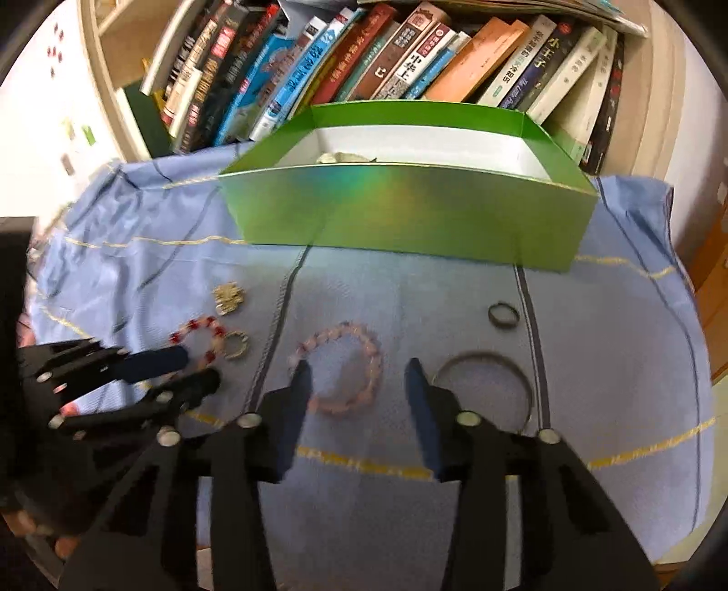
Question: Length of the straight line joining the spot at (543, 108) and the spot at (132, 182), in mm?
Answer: 678

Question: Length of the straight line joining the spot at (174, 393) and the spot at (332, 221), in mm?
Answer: 152

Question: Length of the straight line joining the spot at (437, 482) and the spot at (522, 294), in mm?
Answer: 133

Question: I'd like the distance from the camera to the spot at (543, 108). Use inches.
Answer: 8.7

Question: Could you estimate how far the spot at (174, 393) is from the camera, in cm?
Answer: 11.6

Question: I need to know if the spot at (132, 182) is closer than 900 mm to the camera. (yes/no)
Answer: Yes.

